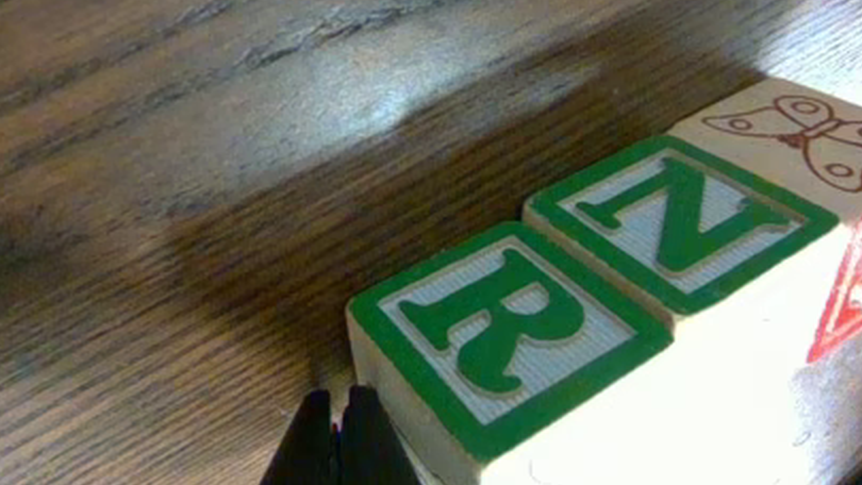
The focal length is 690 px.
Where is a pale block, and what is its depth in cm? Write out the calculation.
Location: (711, 243)
Edges: (562, 183), (821, 307)
Size in the image = √((821 - 562)² + (307 - 183)²) = 287 px
Physical size ≈ 3.9 cm
Depth = focal length · physical size / size in the image = 690 · 3.9 / 287 = 9.4 cm
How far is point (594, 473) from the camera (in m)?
0.084
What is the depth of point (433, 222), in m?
0.095
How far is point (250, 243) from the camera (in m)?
0.081
